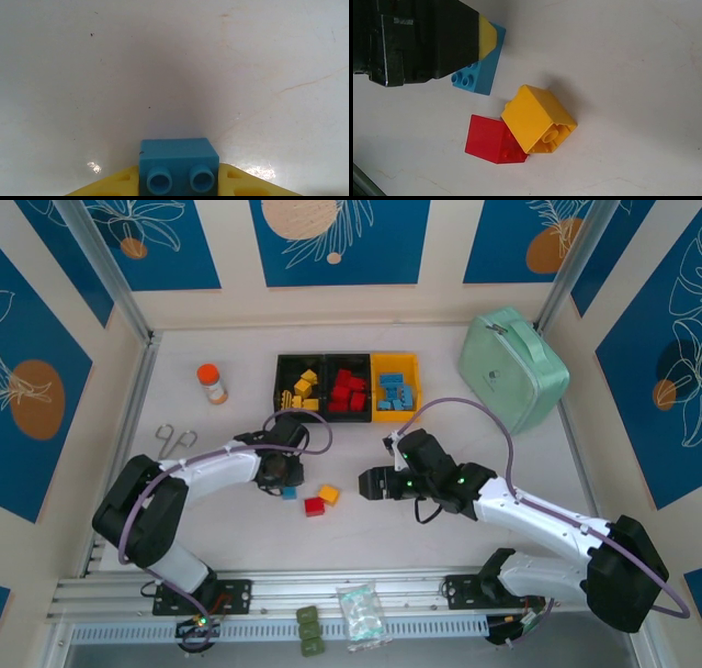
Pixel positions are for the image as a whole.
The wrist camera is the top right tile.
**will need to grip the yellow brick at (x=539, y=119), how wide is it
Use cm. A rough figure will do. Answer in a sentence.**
My estimate is 5 centimeters.

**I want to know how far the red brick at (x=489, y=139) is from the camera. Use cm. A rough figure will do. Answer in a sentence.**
The camera is 22 centimeters from the red brick at (x=489, y=139).

